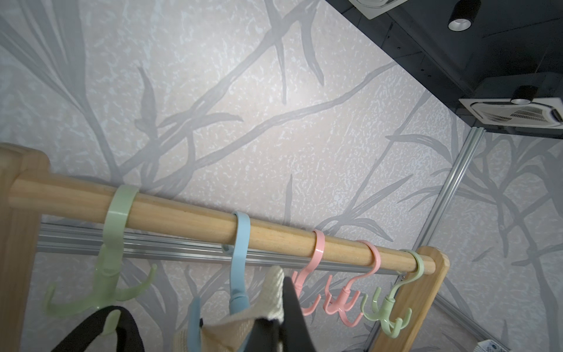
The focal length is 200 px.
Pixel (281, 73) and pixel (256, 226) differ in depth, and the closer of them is pixel (256, 226).
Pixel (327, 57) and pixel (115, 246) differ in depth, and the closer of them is pixel (115, 246).
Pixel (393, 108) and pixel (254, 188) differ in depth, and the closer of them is pixel (254, 188).
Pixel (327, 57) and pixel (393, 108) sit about 10.1 inches from each other.
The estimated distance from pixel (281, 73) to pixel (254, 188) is 9.7 inches.
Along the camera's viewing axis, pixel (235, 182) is 17.7 inches out.
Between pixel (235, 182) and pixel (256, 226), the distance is 10.1 inches.
